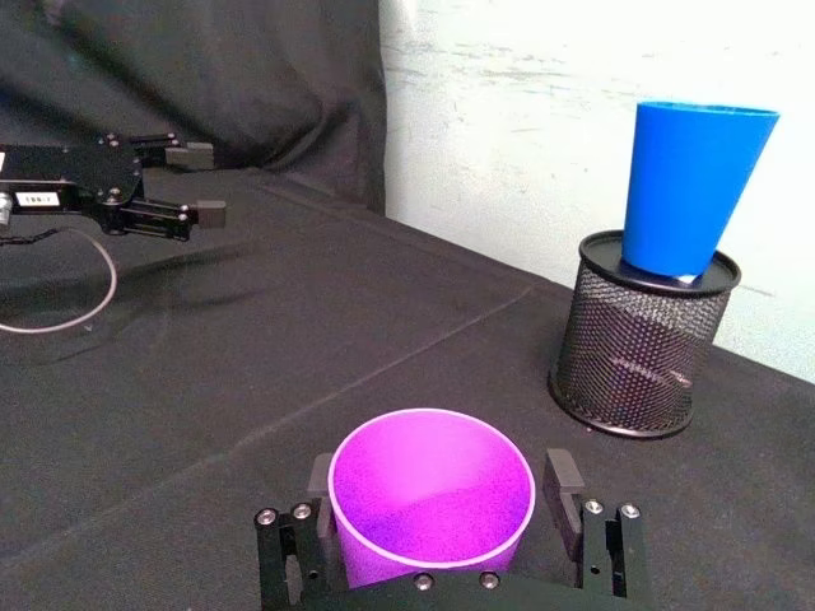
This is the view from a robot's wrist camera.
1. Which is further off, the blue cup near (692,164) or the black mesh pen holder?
the black mesh pen holder
